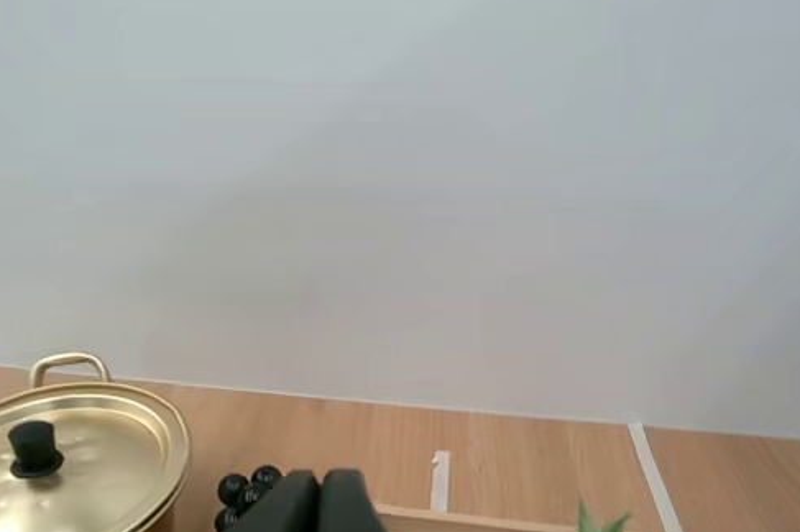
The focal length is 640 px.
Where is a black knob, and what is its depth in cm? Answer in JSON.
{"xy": [38, 457], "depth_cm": 35.8}
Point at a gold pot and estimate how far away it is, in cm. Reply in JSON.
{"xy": [23, 516], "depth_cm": 33.7}
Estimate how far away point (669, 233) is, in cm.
46.6
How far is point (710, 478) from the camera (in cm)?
49.1
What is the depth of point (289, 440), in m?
0.519
